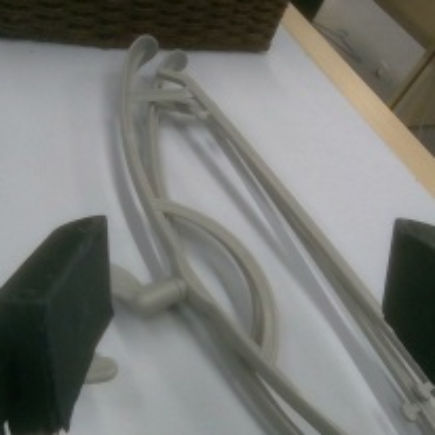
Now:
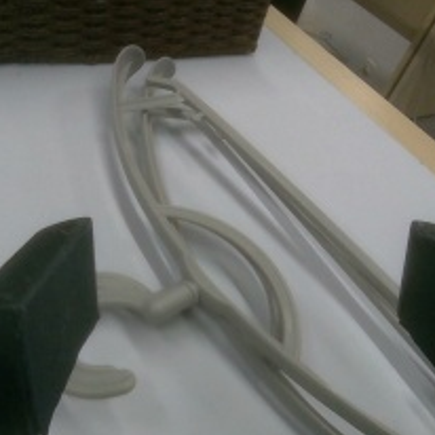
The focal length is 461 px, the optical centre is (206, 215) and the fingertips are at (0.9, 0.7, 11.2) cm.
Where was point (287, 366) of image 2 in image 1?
[262, 368]
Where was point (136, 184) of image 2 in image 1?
[136, 175]
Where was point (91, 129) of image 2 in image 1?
[98, 115]
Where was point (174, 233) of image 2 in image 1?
[168, 229]
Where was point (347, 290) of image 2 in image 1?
[328, 299]
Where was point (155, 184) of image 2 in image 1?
[155, 178]
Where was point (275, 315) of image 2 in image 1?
[257, 318]
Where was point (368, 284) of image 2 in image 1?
[349, 295]
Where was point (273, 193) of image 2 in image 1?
[268, 195]
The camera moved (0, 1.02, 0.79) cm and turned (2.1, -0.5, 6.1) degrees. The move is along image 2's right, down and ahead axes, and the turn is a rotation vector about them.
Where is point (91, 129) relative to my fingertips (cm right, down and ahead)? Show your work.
In image 1: (98, 115)
Lens distortion: small
With the camera's turn undone = (98, 115) rotated by (-2.1, 0.5, -6.1) degrees = (94, 144)
Disparity in y = 144 - 129 = 15 px
Pixels from centre = 144 - 215 = -71 px
Depth = (focal length * move down - pixels from centre * move ahead) / disparity = (461 * 1.02 - (-71) * 0.79) / 15 = (470.22 - (-56.09)) / 15 = 526.31 / 15 = 35.1 cm
Right of the camera = (x - centre x) * depth / focal length = (91 - 206) * 35.1 / 461 = -8.8 cm
Down from the camera = (y - centre y) * depth / focal length = (129 - 215) * 35.1 / 461 = -6.5 cm
Offset = (right, down, depth) - fingertips = (-8.8, -6.5, 35.1) - (0.9, 0.7, 11.2) = (-9.7, -7.2, 23.9) cm
Between the fingers? no
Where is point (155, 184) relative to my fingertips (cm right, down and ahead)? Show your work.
In image 1: (155, 178)
Lens distortion: small
With the camera's turn undone = (155, 178) rotated by (-2.1, 0.5, -6.1) degrees = (156, 200)
Disparity in y = 200 - 184 = 16 px
Pixels from centre = 200 - 215 = -15 px
Depth = (focal length * move down - pixels from centre * move ahead) / disparity = (461 * 1.02 - (-15) * 0.79) / 16 = (470.22 - (-11.85)) / 16 = 482.07 / 16 = 30.1 cm
Right of the camera = (x - centre x) * depth / focal length = (155 - 206) * 30.1 / 461 = -3.3 cm
Down from the camera = (y - centre y) * depth / focal length = (184 - 215) * 30.1 / 461 = -2.0 cm
Offset = (right, down, depth) - fingertips = (-3.3, -2.0, 30.1) - (0.9, 0.7, 11.2) = (-4.2, -2.7, 18.9) cm
Between the fingers? no
